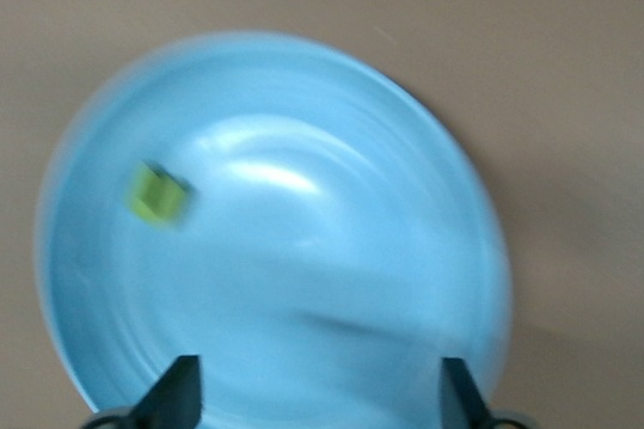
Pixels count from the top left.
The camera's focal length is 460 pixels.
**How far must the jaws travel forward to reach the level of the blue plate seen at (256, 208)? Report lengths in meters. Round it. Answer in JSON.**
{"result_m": 0.05}

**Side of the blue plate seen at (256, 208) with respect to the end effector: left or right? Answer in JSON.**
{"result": "left"}

